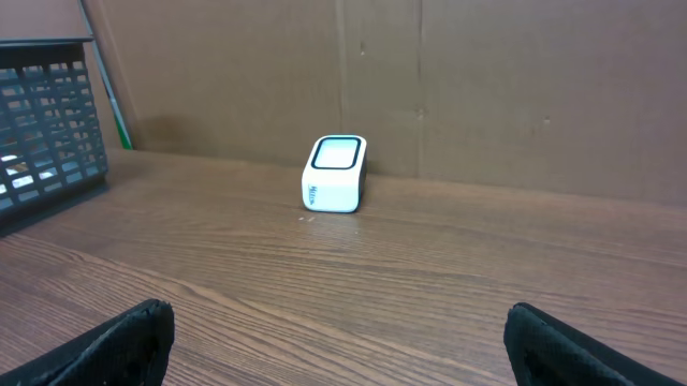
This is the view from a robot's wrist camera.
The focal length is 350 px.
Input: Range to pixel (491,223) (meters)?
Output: 0.485 meters
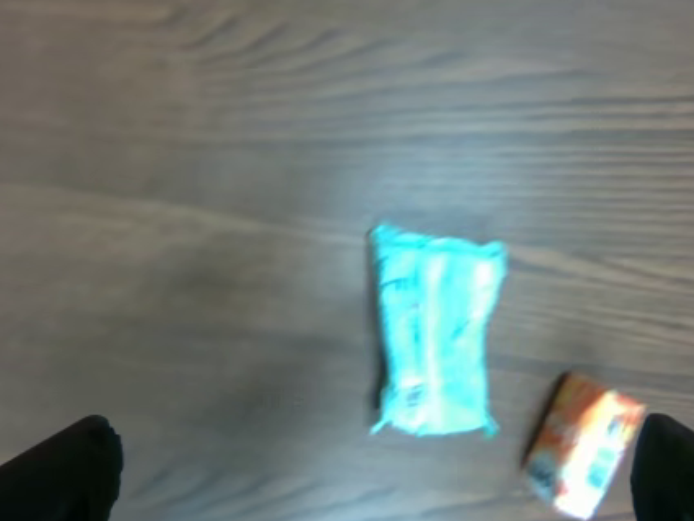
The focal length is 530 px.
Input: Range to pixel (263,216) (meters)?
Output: 0.334 meters
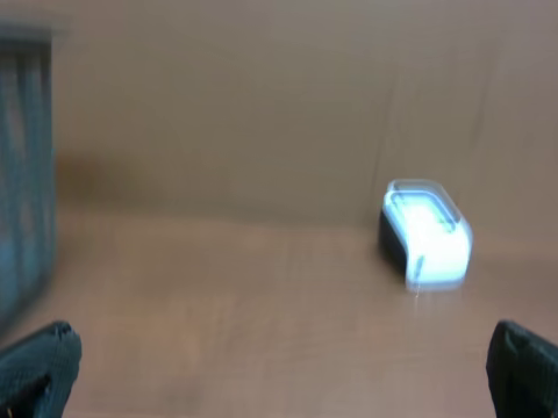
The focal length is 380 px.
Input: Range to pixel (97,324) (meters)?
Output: 0.386 meters
